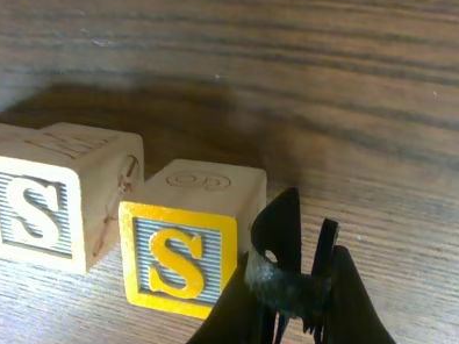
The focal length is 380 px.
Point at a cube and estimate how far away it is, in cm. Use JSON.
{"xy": [188, 214], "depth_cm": 8.6}
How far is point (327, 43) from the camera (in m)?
0.102
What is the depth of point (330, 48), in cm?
10.2
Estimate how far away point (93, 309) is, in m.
0.146
